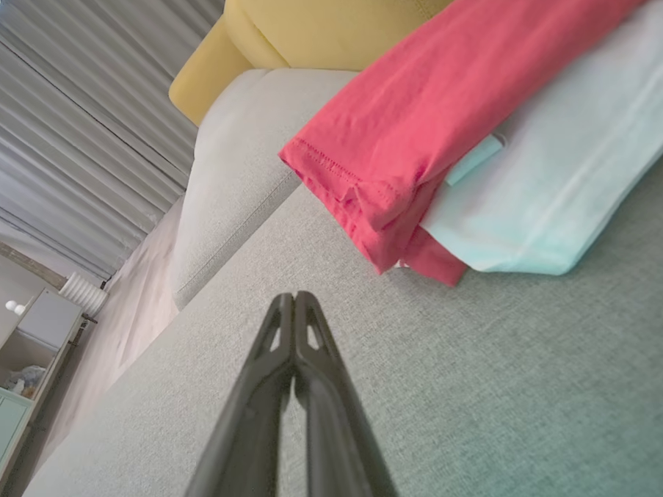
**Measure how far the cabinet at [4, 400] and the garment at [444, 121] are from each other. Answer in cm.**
Estimated: 260.9 cm.

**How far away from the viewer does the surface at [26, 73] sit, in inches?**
It's about 108.8 in away.

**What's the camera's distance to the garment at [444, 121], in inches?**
Maybe 6.3 in.

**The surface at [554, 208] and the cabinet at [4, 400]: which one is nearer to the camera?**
The surface at [554, 208], by the look of it.

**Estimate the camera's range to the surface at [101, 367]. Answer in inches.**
Close to 74.2 in.

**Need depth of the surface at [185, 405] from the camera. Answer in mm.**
258 mm.

